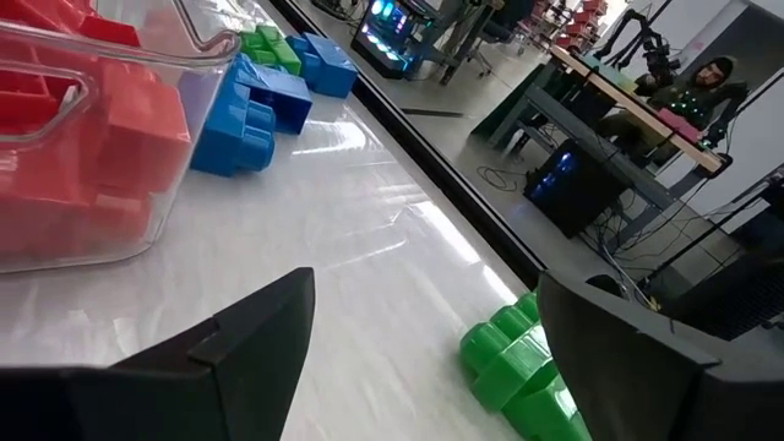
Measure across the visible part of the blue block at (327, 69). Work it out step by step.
Actual size: about 6.9 cm
Edge pixels: (310, 35), (341, 97)
Apparent size = sqrt((341 - 310)^2 + (97 - 35)^2) = 69 px
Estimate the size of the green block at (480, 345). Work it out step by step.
Actual size: about 2.8 cm
Edge pixels: (464, 362), (498, 329)
Apparent size = sqrt((498 - 464)^2 + (362 - 329)^2) = 47 px
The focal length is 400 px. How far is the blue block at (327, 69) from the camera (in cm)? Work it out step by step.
Depth = focal length * actual size / apparent size = 400 * 6.9 / 69 = 40.0 cm
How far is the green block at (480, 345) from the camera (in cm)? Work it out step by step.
Depth = focal length * actual size / apparent size = 400 * 2.8 / 47 = 23.8 cm
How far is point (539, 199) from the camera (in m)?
2.795
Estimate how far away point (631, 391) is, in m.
0.072
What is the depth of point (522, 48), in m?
4.578
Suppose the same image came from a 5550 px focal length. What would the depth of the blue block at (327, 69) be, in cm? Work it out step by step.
Depth = focal length * actual size / apparent size = 5550 * 6.9 / 69 = 555.0 cm
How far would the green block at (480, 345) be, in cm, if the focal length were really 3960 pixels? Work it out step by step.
Depth = focal length * actual size / apparent size = 3960 * 2.8 / 47 = 235.9 cm
